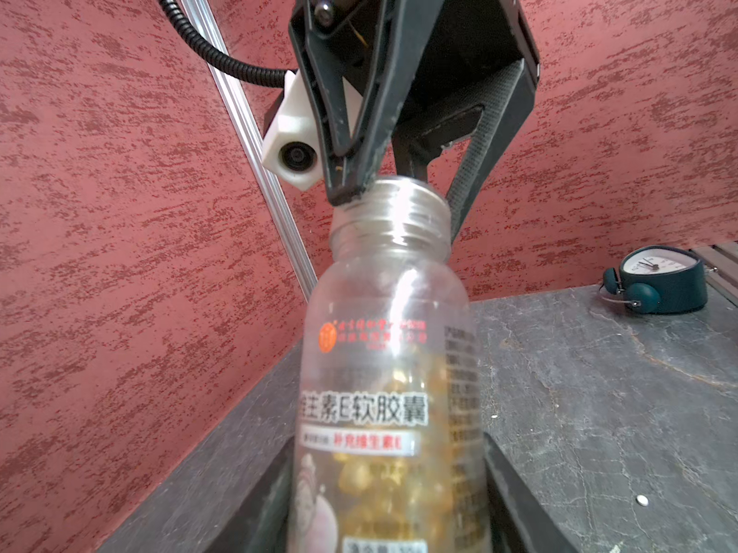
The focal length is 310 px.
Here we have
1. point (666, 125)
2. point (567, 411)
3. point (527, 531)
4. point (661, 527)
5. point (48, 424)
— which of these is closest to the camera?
point (527, 531)

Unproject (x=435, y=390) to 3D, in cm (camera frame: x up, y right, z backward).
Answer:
(-2.4, 1.5, -6.9)

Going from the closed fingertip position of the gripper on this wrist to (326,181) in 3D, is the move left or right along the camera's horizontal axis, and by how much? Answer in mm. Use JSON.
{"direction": "left", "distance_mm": 18}

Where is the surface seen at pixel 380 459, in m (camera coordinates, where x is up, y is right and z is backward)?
(-0.035, 0.003, -0.064)

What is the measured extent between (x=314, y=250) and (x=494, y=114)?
682 mm

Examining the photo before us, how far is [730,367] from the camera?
0.282 metres

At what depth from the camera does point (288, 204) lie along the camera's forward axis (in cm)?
75.2

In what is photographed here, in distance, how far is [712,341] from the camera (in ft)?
1.032

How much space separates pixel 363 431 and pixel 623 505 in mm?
280

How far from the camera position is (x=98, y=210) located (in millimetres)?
454

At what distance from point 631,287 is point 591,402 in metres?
0.168

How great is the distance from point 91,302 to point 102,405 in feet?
0.411

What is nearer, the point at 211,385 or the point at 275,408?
the point at 275,408

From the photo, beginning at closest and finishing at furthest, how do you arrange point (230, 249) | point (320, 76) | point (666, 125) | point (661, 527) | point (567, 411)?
point (320, 76), point (661, 527), point (567, 411), point (666, 125), point (230, 249)

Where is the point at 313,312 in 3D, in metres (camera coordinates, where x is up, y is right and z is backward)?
(-0.009, -0.014, -0.084)

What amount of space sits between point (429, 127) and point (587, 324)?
0.403 meters

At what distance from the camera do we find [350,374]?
2.77 inches

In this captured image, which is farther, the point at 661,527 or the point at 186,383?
the point at 186,383

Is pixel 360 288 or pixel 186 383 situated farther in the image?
pixel 186 383

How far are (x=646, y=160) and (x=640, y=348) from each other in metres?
0.298

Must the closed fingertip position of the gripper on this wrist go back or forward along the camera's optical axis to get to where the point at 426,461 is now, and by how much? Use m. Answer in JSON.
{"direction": "back", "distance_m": 0.030}

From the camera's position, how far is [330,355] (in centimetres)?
7.4

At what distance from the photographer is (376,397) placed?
67 millimetres

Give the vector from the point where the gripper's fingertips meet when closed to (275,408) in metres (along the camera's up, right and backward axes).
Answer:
(-0.145, -0.152, -0.411)

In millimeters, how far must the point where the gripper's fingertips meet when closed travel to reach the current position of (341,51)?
132

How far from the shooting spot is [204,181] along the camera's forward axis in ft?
1.981

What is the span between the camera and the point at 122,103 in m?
0.502
